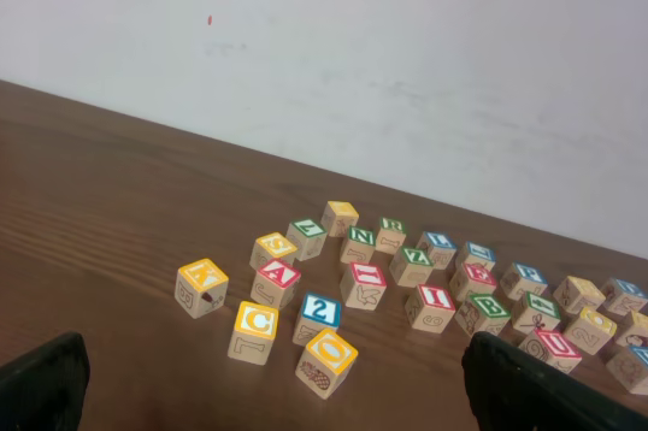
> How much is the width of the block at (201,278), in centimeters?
4.4
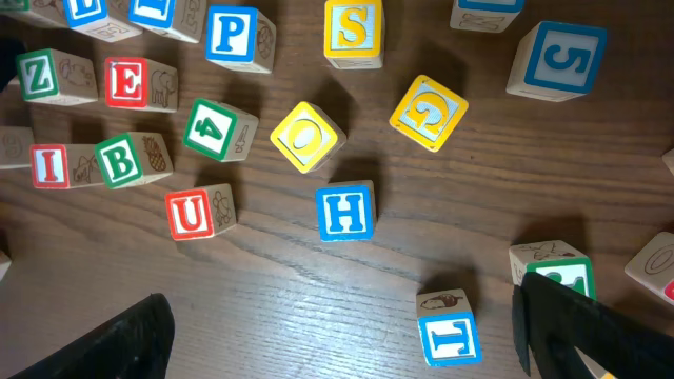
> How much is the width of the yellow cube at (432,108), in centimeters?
3.0
